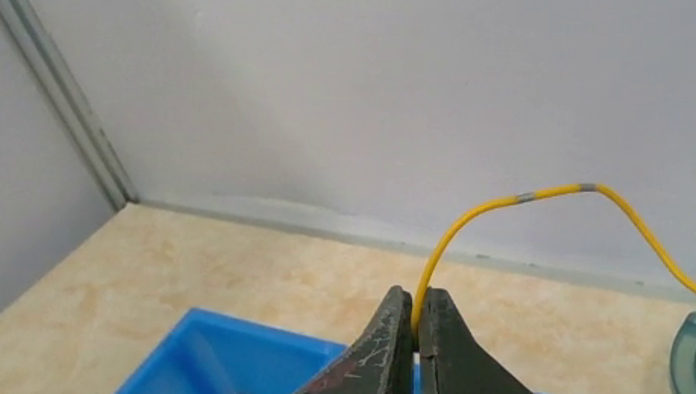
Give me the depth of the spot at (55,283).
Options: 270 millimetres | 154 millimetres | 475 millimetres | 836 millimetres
836 millimetres
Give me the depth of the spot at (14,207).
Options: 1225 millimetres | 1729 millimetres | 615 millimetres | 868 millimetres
868 millimetres
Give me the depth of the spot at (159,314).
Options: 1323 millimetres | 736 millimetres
736 millimetres
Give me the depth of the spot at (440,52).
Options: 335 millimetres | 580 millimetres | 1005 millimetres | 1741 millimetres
580 millimetres
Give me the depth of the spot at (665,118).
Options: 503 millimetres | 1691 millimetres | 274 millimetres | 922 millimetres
503 millimetres
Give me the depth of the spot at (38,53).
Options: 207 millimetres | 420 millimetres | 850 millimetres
850 millimetres
